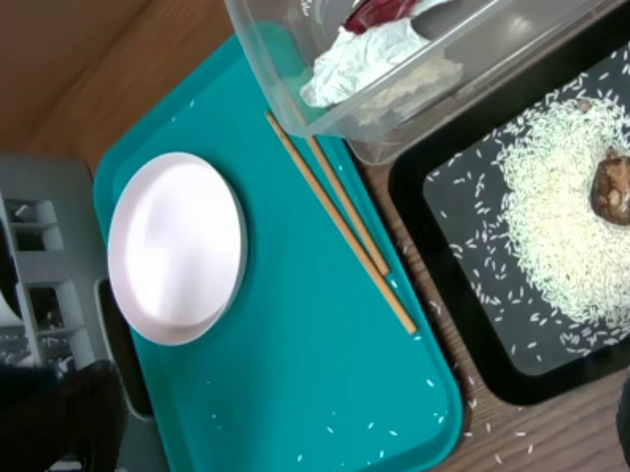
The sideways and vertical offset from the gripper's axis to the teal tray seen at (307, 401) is 0.053 m left and 0.261 m down.
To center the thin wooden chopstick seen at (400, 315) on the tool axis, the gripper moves 0.022 m right and 0.173 m down.
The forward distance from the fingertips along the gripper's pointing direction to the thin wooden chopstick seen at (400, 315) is 0.253 m.
